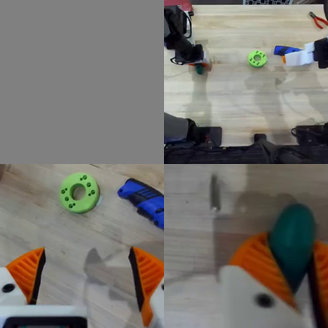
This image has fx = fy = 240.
From the lens, the spot at column 243, row 225 is about 7.3 inches away.
In the real scene, the spot at column 272, row 184 and the small screw at pixel column 213, row 192 are separated by 1.6 inches, point to point.
From where the picture was taken, the small screw at pixel column 213, row 192 is about 6.7 inches away.
